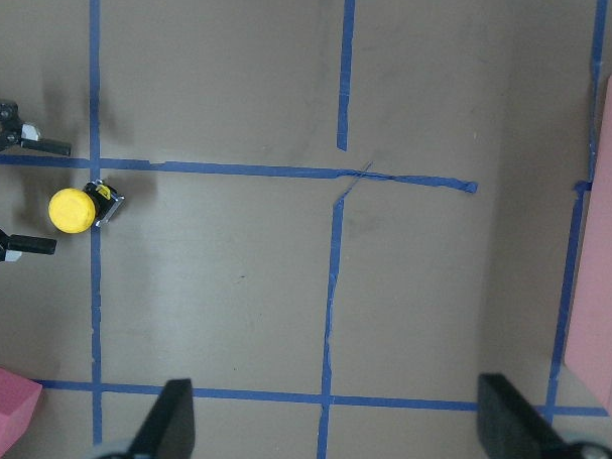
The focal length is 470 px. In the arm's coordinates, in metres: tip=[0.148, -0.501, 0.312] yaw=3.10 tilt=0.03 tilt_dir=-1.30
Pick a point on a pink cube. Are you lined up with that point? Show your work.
Pink cube: pixel (5, 397)
Spot straight below the gripper: (315, 252)
Error right in the image ≈ -0.311 m
Error up in the image ≈ -0.137 m
Image right, in the arm's axes = (cos(yaw), sin(yaw)) = (cos(3.10), sin(3.10)) = (-0.999, 0.042)
Image up, in the arm's axes = (-sin(yaw), cos(yaw)) = (-0.042, -0.999)
Move = error right × image right + error up × image up = -0.311 × (-0.999, 0.042) + (-0.137) × (-0.042, -0.999) = (0.316, 0.124) m
Goal = tip + move = (0.148, -0.501) + (0.316, 0.124) = (0.464, -0.377) m
Distance to move = √(0.316² + 0.124²) = 0.339 m
Lined up (within 0.02 m)? 0.339 ≥ 0.02, so no
